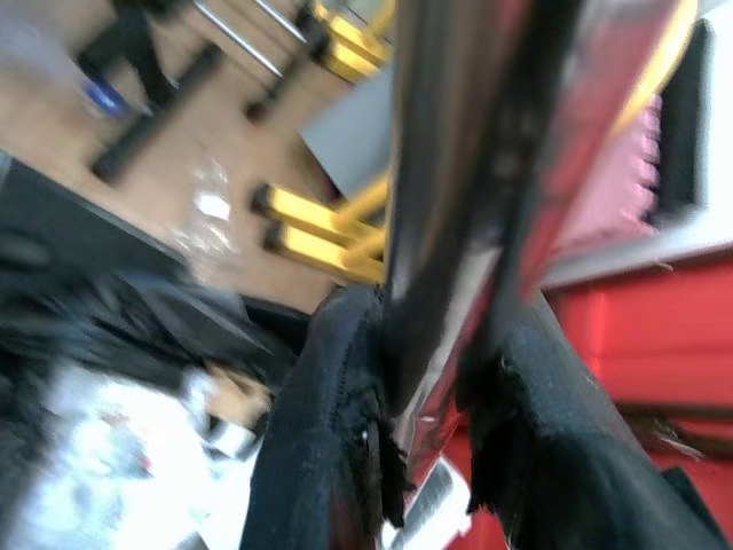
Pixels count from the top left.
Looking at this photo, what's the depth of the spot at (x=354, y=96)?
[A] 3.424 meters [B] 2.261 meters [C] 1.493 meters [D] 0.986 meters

D

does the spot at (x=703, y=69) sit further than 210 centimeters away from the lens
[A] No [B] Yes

A

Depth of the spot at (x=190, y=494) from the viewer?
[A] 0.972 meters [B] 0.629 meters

B

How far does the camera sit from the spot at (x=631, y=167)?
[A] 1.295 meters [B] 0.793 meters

B

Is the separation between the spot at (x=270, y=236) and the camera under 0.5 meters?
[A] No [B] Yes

A

